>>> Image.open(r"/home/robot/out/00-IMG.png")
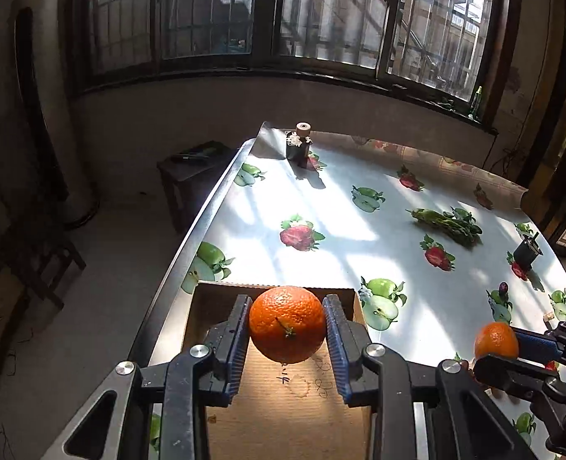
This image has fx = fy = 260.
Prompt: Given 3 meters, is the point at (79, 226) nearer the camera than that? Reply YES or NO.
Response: YES.

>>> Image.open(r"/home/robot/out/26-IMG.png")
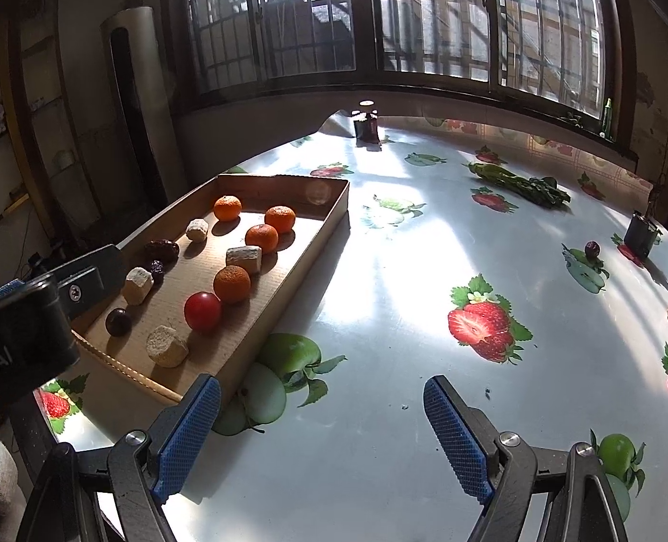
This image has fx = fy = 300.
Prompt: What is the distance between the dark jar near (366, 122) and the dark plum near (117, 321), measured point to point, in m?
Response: 0.641

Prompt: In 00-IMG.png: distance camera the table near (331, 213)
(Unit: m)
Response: 0.476

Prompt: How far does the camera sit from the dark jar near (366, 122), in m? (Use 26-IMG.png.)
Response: 0.632

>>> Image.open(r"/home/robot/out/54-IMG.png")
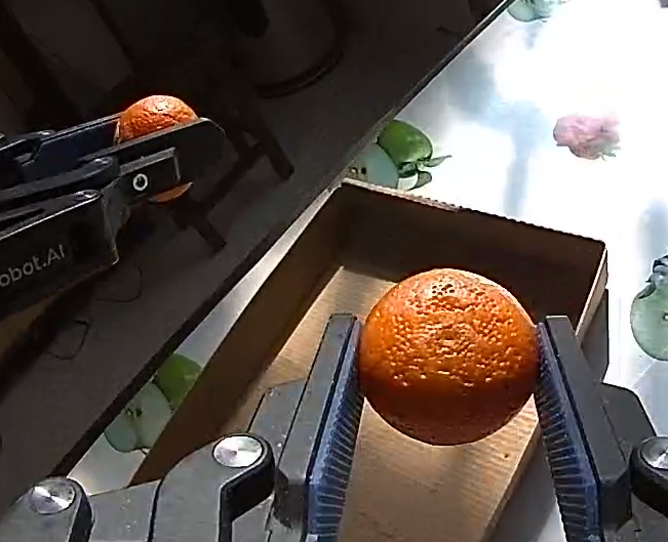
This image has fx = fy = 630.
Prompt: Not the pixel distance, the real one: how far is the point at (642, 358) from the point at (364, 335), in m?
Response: 0.263

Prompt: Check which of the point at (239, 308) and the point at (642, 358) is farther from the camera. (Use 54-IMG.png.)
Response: point at (239, 308)

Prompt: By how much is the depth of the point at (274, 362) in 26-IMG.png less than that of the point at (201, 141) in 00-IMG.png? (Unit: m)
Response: 1.139

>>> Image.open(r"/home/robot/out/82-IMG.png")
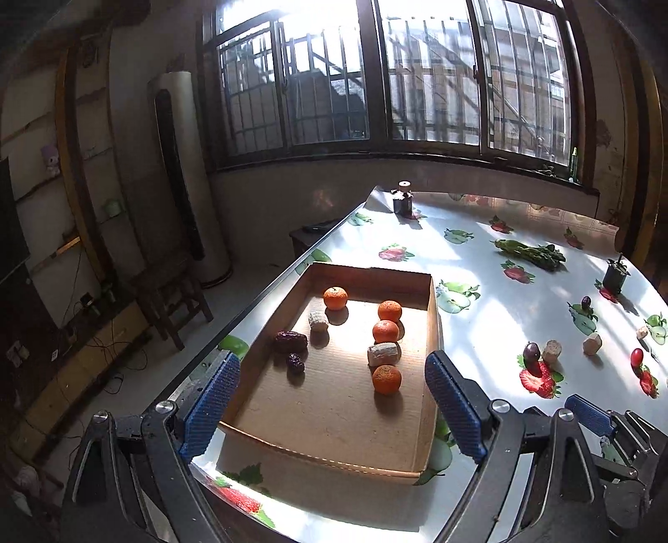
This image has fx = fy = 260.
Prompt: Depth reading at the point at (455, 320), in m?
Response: 0.342

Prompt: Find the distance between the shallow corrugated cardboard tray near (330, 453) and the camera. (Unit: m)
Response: 0.204

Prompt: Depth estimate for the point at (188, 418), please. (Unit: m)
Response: 0.065

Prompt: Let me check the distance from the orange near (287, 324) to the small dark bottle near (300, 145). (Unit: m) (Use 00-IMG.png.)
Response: 0.536

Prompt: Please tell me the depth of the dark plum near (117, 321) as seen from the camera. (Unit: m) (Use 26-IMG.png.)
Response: 0.203

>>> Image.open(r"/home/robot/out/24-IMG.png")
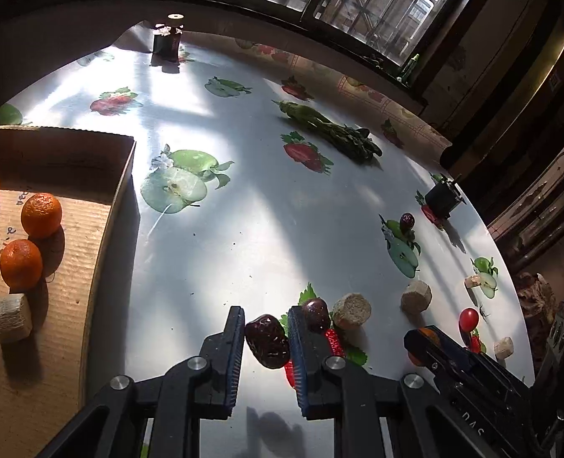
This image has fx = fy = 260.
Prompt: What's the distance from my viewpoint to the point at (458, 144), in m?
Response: 1.168

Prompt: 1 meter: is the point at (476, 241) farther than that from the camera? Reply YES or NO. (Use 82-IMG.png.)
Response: NO.

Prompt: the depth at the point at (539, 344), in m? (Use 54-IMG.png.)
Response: 0.118

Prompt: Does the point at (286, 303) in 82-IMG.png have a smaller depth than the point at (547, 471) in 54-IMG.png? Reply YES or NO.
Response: NO.

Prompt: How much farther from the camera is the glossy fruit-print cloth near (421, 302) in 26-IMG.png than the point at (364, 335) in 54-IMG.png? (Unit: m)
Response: 0.106

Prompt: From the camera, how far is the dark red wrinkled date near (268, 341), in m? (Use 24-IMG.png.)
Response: 0.114

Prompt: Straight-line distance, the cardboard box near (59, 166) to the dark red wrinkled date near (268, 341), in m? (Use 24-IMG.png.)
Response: 0.225

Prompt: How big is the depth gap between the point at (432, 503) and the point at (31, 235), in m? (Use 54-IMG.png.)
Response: 0.196

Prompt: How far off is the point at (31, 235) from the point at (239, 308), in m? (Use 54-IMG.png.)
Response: 0.327

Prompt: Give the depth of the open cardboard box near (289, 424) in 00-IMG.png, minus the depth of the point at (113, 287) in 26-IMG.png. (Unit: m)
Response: 0.124

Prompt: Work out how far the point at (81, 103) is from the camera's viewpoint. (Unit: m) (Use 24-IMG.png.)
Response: 0.228

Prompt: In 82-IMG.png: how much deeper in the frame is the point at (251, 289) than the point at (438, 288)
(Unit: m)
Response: 1.402

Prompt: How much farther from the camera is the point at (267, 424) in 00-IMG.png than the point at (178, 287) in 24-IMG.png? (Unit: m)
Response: 0.054

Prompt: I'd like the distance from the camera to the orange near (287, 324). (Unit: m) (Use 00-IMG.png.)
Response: 0.093

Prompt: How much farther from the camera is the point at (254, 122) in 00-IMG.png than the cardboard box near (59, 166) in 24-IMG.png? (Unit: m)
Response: 1.077

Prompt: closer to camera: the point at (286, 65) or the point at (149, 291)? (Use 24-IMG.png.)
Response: point at (149, 291)

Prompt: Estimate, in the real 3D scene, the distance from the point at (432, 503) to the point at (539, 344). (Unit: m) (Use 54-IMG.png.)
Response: 0.239

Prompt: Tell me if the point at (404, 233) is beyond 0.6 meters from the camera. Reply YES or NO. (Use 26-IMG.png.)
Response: NO.

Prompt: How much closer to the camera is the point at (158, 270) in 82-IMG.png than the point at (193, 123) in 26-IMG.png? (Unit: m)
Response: 0.363

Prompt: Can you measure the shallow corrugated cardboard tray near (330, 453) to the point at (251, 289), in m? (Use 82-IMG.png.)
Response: 1.716

